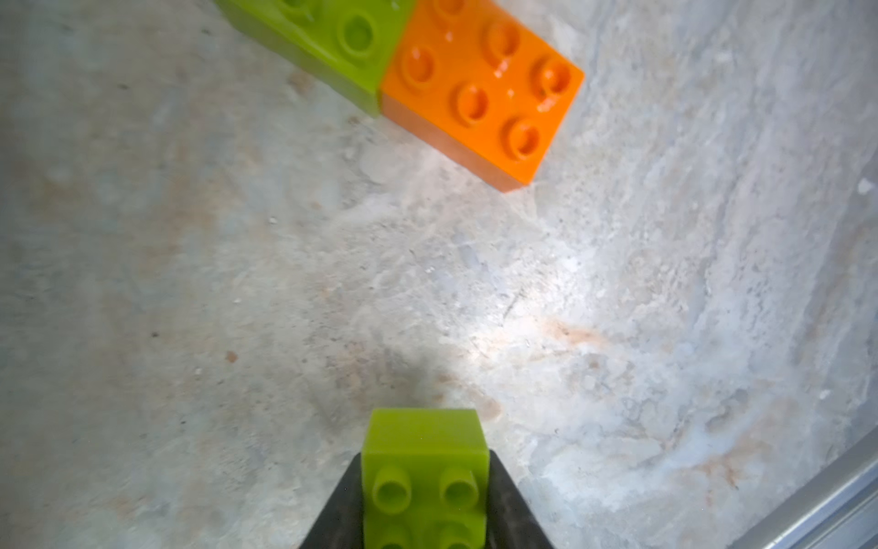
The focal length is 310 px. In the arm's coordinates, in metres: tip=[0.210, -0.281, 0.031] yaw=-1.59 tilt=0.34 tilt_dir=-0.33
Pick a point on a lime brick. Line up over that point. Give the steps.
Lime brick: pixel (424, 479)
Going straight down, the gripper lands at: (427, 461)
Gap right in the image ≈ -0.002 m
Gap up in the image ≈ 0.010 m, after correcting for the viewing angle (in raw pixels, the point is below the landing spot)
Image right, in the arm's axes = (cos(yaw), sin(yaw)) = (cos(-1.59), sin(-1.59)) = (-0.019, -1.000)
Image up, in the arm's axes = (-sin(yaw), cos(yaw)) = (1.000, -0.019)
Move = gap right × image right + gap up × image up = -0.002 × (-0.019, -1.000) + 0.010 × (1.000, -0.019) = (0.010, 0.002) m
Goal = tip + move = (0.210, -0.281) + (0.010, 0.002) = (0.220, -0.279) m
Length of the move = √(0.010² + 0.002²) = 0.010 m
Lined up before moving (within 0.02 m)? 0.010 < 0.02, so yes
